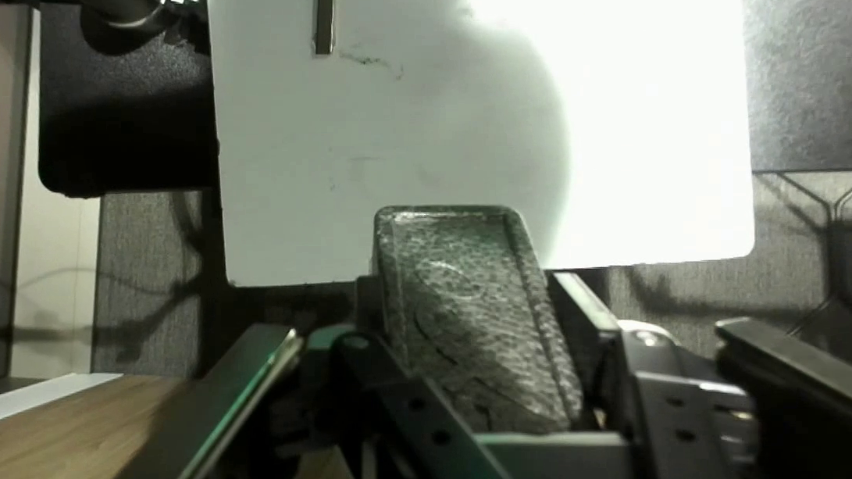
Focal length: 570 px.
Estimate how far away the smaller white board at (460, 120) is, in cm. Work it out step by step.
Actual span ≈ 30.4 cm
Opposite edges: (217, 129), (746, 110)
Apparent span = sqrt((746 - 217)^2 + (129 - 110)^2) = 529 px
Distance = focal length * actual span / apparent span = 570 * 30.4 / 529 = 32.8 cm
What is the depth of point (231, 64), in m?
0.35
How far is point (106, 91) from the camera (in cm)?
42.0
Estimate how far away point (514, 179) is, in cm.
33.2
